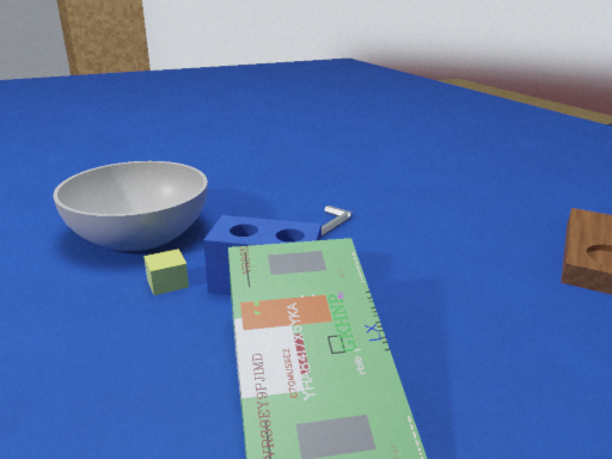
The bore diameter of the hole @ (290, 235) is 0.021 meters.
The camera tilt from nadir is 63°.
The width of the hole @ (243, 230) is 0.021 meters.
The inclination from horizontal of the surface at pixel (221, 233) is 0°.
